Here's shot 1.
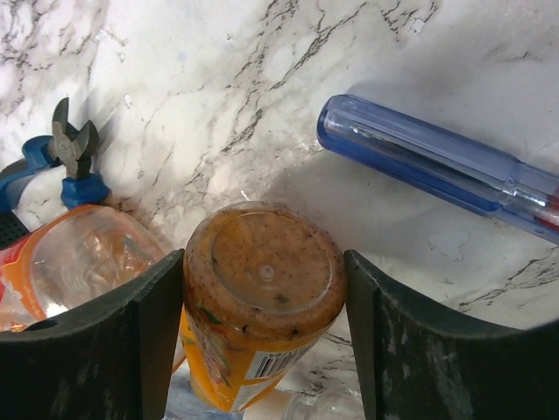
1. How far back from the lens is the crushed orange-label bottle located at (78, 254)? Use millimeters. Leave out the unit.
165
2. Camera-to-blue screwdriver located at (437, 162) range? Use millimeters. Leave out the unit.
110
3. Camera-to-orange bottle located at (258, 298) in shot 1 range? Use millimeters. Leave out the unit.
110
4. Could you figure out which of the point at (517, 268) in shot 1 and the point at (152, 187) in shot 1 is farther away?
point at (152, 187) in shot 1
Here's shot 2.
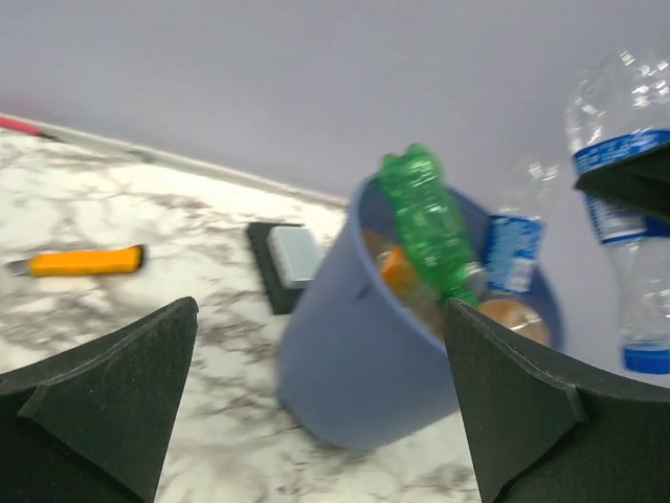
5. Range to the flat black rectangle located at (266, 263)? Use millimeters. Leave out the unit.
613
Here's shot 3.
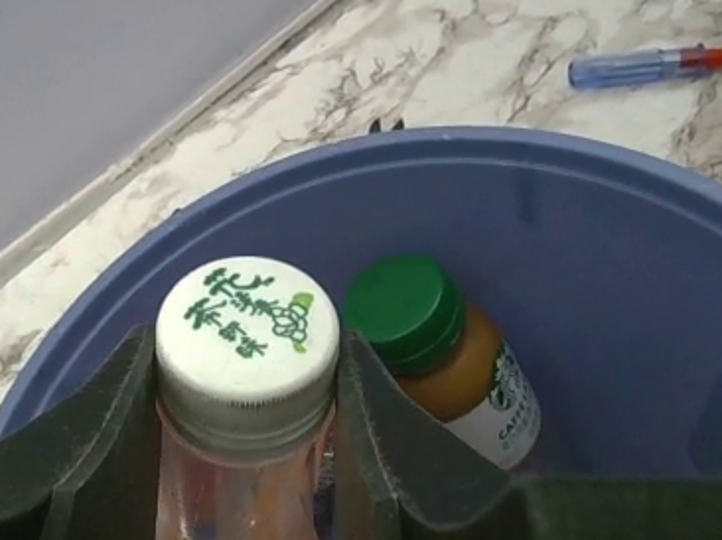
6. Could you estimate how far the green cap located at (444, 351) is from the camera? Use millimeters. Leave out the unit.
266
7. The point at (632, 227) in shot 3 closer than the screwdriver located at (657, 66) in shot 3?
Yes
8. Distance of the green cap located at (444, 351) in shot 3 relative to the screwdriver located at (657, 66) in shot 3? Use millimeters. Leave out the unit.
425
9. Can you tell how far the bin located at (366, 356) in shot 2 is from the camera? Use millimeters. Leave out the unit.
342
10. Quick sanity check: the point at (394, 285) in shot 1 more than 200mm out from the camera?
No
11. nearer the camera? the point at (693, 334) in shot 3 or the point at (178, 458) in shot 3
point at (178, 458) in shot 3
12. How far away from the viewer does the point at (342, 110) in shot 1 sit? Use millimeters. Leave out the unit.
119
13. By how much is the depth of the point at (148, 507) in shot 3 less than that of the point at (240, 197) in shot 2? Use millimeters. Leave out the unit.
600
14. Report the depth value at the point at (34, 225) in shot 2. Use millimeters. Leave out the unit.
507
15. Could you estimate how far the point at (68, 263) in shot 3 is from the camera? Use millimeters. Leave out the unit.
642
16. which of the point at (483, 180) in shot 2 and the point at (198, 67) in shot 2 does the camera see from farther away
point at (483, 180) in shot 2
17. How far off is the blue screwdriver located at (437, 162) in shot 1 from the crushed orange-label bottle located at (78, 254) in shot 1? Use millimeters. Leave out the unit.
163
